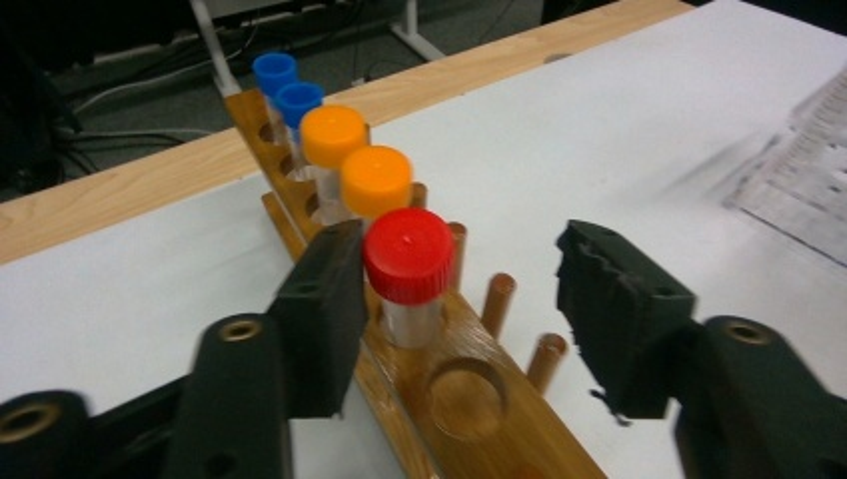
Is the orange cap located at <334, 128> too wide to fit between gripper fingers opened all the way to 1 centimetre?
Answer:
Yes
With respect to the camera, is the orange cap located at <334, 128> moved farther or closer when it's brought to the red cap located at <406, 246>?
Answer:
Closer
Compared to the orange cap located at <334, 128>, which way vertically is the red cap located at <406, 246> in the image, down or up?
Answer:
Down
